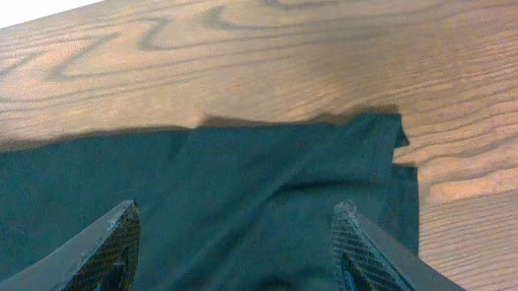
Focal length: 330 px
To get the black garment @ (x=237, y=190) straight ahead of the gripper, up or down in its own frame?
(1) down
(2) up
(1)
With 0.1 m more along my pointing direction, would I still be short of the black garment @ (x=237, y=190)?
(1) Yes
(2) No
(1)
